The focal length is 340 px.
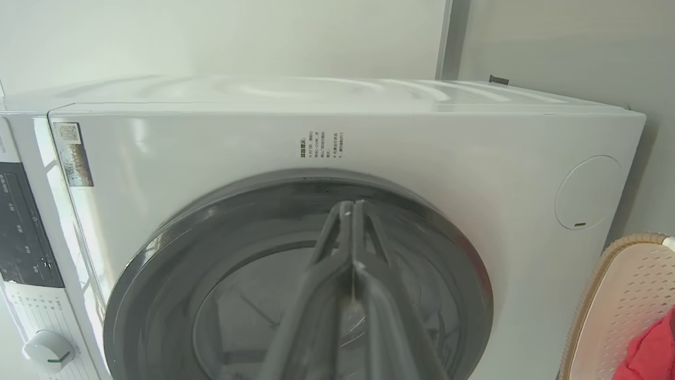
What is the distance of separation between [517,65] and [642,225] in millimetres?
405

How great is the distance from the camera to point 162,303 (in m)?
0.405

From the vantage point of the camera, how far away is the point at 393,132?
1.219 ft

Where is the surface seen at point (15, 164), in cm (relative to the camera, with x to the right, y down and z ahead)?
(-35.6, -2.8, 39.6)

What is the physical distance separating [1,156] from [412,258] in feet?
1.581

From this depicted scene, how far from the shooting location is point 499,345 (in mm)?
504

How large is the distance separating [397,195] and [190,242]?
0.749 feet

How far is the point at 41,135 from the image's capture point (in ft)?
1.164

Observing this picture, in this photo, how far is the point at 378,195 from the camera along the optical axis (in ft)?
1.195

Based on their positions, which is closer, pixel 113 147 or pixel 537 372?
pixel 113 147

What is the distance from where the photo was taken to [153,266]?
1.254ft

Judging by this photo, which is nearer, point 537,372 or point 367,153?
point 367,153

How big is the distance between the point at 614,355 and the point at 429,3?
804 millimetres

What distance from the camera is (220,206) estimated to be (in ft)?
1.188

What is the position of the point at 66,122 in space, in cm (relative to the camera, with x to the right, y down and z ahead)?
(-25.7, -6.4, 34.2)

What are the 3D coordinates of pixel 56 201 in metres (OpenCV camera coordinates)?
(-0.298, 0.012, 0.380)

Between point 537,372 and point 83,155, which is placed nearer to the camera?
point 83,155

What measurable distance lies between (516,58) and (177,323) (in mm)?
765

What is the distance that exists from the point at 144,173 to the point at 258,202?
4.67 inches

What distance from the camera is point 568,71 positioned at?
1.794 ft

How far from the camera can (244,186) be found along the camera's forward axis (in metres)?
0.358
